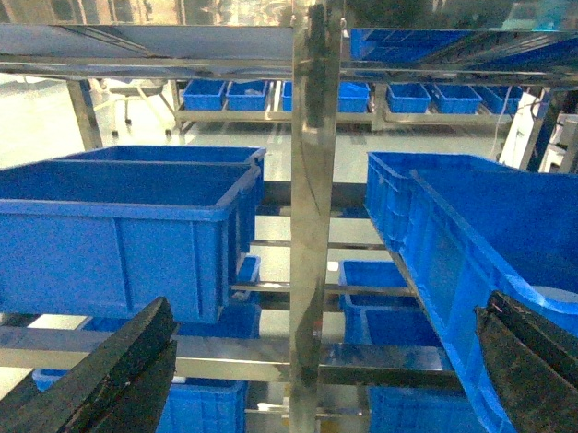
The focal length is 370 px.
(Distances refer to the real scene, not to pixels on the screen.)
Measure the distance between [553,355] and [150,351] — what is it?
0.088 metres

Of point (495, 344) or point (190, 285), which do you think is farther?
point (190, 285)

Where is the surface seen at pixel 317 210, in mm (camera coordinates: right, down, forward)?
(27, -5, 350)

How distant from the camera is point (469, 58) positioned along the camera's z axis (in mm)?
537

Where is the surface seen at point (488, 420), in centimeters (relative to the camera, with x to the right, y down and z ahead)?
(19.7, 20.3, 35.7)

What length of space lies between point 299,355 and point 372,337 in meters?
0.604

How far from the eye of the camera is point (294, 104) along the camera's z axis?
308mm

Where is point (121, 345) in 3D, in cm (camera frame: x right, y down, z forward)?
(-3.5, 2.7, 7.8)

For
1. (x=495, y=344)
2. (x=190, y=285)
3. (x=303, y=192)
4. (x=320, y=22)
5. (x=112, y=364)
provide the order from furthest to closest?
(x=190, y=285) → (x=303, y=192) → (x=320, y=22) → (x=495, y=344) → (x=112, y=364)

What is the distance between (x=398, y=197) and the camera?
0.750m

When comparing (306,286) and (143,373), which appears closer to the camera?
(143,373)

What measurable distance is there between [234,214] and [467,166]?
2.720ft

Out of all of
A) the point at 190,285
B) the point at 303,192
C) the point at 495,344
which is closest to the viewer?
the point at 495,344

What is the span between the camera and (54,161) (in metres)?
0.808

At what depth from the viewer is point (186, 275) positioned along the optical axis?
19.27 inches

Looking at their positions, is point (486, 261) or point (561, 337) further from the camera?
point (486, 261)

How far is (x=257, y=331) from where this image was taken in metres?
1.020

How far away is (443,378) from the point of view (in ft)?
1.498

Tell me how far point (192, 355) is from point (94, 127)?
896 mm

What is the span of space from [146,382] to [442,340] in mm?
464

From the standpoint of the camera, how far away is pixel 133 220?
47.0cm

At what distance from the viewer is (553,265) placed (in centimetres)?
66.5

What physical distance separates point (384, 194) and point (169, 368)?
799mm
